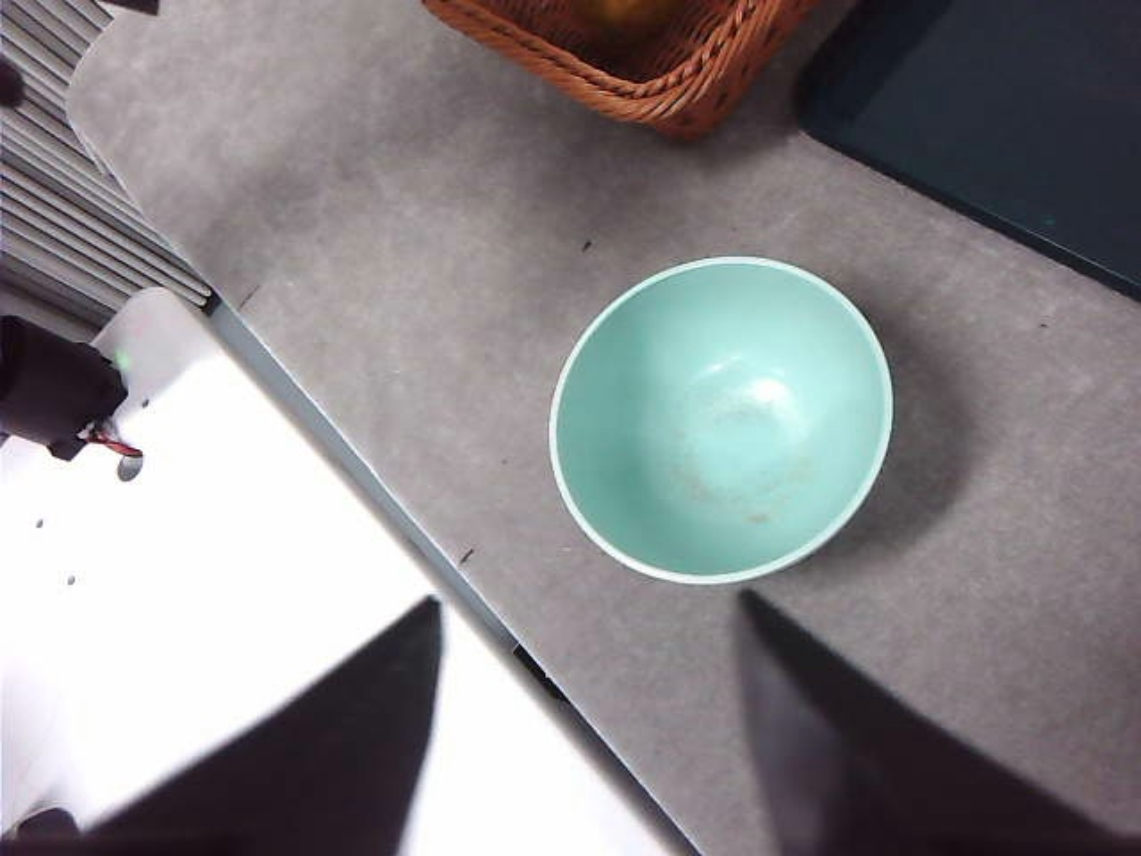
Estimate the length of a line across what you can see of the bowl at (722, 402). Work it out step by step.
Physical size ≈ 12.0 cm
Opposite edges: (551, 419), (890, 419)
Size in the image = 890 − 551 = 339 px
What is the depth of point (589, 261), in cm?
38.4
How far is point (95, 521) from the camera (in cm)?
44.8
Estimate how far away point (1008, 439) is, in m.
0.290
